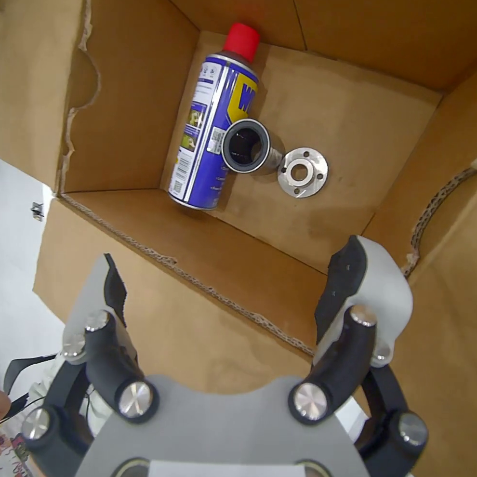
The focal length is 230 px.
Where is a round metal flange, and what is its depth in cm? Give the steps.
Position in the image: (302, 171)
Endpoints: (302, 147), (302, 198)
Size in the image = 198 − 147 = 51 px
Real size ≈ 5.8 cm
Distance = focal length × real size / size in the image = 230 × 5.8 / 51 = 26.2 cm
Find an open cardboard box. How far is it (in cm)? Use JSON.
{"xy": [365, 54], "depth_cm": 20.3}
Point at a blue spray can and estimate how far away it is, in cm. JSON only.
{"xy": [211, 137], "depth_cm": 24.7}
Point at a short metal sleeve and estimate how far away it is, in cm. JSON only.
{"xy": [247, 149], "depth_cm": 25.6}
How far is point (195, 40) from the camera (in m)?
0.284
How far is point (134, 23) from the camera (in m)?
0.213
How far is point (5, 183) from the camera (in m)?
1.733
